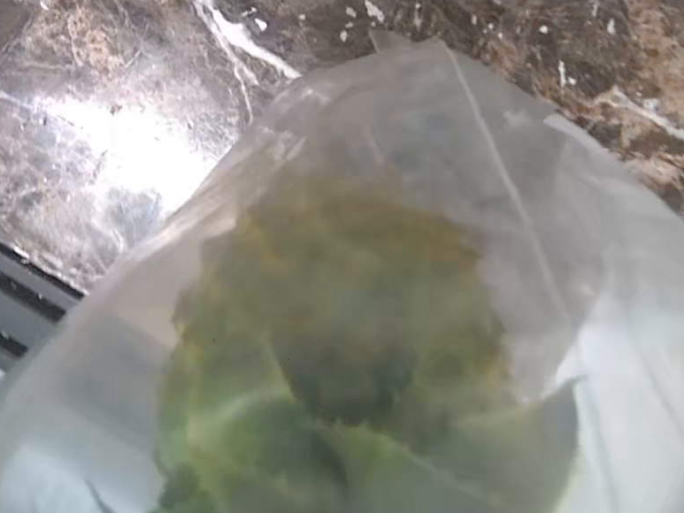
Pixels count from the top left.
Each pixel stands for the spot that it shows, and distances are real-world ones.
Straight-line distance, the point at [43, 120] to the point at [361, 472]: 228 mm.
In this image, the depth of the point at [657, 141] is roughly 279 mm.
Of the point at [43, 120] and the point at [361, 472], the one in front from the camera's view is the point at [361, 472].
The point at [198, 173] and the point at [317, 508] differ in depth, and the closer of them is the point at [317, 508].
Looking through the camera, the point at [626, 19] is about 260 mm away.
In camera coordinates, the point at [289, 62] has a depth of 269 mm.
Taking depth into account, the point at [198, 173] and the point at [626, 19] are 209 mm apart.
